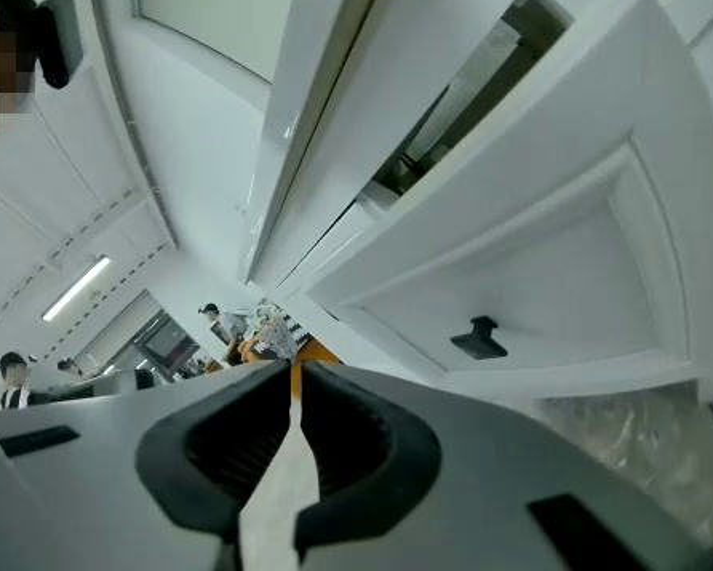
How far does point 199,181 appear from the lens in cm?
150.0

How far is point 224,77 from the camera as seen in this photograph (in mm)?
724

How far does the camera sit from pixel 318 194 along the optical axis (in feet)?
1.094

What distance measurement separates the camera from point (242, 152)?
102.0 cm

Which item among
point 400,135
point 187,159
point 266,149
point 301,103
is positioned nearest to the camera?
point 301,103

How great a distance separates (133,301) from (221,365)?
2.106m

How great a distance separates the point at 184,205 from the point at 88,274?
5.294 ft

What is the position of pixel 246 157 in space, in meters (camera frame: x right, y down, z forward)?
(-0.548, -0.654, 1.037)

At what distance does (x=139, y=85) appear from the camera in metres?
0.868

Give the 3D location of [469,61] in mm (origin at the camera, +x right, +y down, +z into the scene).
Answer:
(107, -177, 149)

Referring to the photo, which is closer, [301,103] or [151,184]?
[301,103]

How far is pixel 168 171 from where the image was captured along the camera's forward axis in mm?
1676

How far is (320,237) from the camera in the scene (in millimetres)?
419

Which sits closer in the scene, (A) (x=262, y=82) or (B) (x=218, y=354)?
(A) (x=262, y=82)

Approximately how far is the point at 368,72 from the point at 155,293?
496.9 cm

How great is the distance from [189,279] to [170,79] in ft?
12.511

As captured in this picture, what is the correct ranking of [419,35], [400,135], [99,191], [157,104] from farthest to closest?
1. [99,191]
2. [157,104]
3. [400,135]
4. [419,35]

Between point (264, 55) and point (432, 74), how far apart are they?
3.472ft

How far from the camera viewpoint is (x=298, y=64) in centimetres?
15.2

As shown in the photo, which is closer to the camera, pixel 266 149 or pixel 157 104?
pixel 266 149

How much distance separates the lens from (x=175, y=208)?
92.68 inches

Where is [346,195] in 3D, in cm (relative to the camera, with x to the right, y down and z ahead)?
(-1.1, -12.0, 31.3)

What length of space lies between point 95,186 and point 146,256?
227.1 cm
